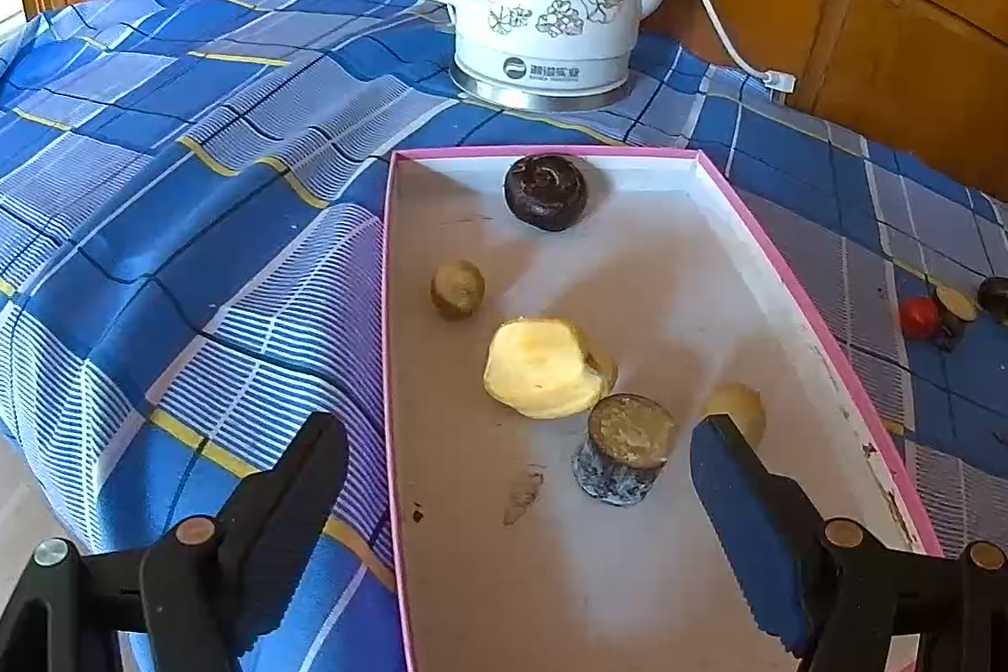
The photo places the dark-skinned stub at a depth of 17.5 centimeters.
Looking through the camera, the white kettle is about 35.2 centimeters away.
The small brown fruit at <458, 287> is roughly 2.3 centimeters across.
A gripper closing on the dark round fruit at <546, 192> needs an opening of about 4.5 centimeters.
